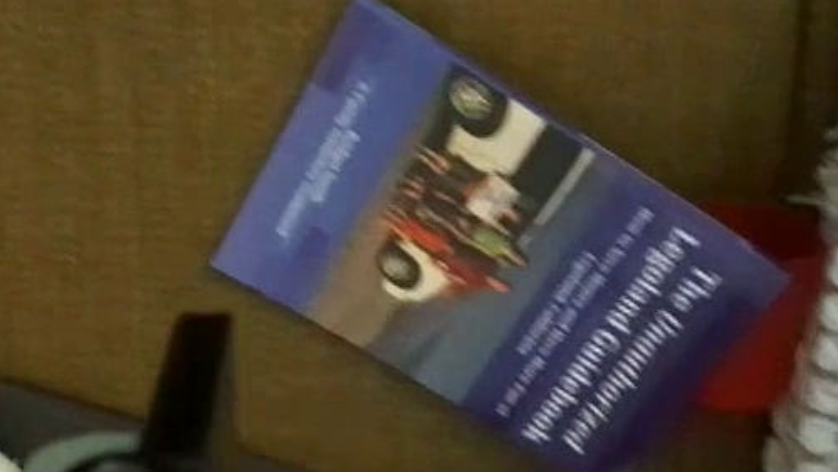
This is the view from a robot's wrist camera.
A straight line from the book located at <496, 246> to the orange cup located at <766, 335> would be 130 mm long.
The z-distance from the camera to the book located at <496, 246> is 583 mm.
